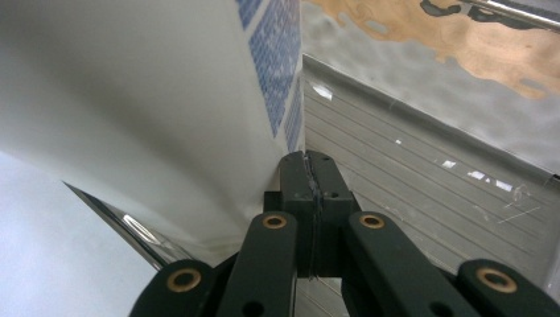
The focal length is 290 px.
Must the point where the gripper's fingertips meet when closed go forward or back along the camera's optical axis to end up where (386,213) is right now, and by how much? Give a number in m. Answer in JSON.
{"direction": "forward", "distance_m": 0.044}

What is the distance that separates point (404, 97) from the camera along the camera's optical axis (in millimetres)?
182

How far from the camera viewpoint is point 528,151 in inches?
6.12

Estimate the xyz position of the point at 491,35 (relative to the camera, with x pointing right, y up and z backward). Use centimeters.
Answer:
(9.2, 5.3, -12.4)

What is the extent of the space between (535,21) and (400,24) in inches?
2.09

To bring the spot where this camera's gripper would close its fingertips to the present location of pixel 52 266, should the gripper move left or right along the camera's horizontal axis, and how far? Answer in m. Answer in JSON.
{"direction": "left", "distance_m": 0.135}

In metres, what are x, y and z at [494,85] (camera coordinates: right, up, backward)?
(0.106, 0.036, -0.140)

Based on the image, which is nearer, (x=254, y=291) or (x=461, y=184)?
(x=254, y=291)

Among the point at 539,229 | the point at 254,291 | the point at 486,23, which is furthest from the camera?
the point at 539,229

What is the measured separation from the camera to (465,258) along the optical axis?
14.3 cm

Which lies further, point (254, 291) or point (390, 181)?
point (390, 181)

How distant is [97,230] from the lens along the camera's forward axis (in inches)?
6.53

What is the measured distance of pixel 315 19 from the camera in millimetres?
178

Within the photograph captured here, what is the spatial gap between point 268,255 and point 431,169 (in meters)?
0.139

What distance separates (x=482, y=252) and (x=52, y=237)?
23.6 centimetres

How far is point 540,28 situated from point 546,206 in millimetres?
94

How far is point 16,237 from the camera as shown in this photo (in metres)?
0.168

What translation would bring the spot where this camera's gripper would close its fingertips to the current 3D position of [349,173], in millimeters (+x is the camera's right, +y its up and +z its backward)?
(32, -3, -56)

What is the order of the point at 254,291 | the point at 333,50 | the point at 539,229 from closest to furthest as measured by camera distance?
the point at 254,291, the point at 539,229, the point at 333,50

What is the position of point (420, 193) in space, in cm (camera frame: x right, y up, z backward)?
(7.9, -2.0, -16.0)

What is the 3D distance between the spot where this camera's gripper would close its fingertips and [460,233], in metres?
0.099

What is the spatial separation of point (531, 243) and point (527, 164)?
4.5cm

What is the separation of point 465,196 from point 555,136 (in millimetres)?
49

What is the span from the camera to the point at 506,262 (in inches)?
5.56

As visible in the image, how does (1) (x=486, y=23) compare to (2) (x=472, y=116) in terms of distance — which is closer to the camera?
(1) (x=486, y=23)

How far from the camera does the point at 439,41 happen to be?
5.51 inches

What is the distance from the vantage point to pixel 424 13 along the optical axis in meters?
0.134
